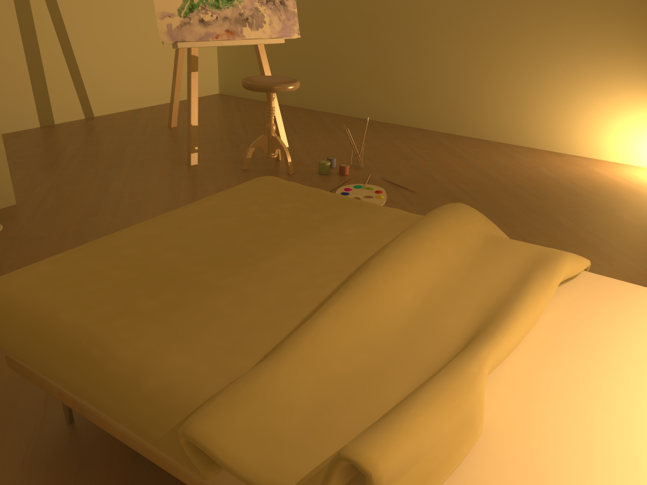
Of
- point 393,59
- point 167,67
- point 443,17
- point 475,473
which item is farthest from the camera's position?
point 167,67

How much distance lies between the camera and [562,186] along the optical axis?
3.46 m

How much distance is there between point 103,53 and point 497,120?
3247 mm

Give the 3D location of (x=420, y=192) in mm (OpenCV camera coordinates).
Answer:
(565, -289, 3267)

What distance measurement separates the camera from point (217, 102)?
214 inches

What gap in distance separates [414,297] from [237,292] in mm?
416

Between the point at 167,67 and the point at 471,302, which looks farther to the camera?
the point at 167,67

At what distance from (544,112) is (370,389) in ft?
12.2

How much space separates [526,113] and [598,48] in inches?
25.0

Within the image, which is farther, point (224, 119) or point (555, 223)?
point (224, 119)

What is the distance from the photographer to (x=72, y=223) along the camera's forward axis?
270cm

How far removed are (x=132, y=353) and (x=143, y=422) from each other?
0.49 feet

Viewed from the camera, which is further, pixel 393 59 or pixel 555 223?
pixel 393 59

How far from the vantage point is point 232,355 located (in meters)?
1.10

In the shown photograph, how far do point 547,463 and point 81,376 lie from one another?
2.84 ft

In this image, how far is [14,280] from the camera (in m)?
1.33

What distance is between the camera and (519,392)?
1.09m

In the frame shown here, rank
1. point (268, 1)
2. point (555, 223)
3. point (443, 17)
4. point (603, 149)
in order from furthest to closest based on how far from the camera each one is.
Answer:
point (443, 17) > point (603, 149) > point (268, 1) > point (555, 223)

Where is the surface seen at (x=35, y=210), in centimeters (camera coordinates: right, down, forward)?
(-145, -16, 283)

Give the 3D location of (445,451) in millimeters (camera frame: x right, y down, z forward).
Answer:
(190, 325, 873)

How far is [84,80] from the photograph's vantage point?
455cm

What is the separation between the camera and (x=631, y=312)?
1377 mm

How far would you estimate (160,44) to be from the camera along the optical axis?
5.09 meters
